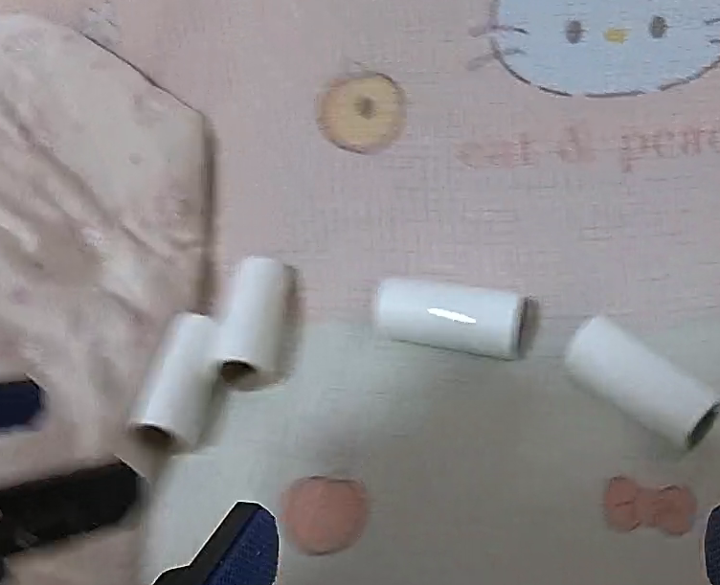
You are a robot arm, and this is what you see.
[INFO] depth reading for point (413, 211): 41.7 cm.
[INFO] farther from viewpoint point (528, 148) vs point (535, 525): Point (528, 148).
[INFO] point (128, 412) z distance from camera: 44.5 cm.
[INFO] point (526, 178) depth (from camera): 40.8 cm.
[INFO] sensor-to-point (170, 469) distance: 44.1 cm.
[INFO] distance camera to point (136, 540): 39.8 cm.
[INFO] point (136, 540) / point (526, 178) distance: 39.7 cm.
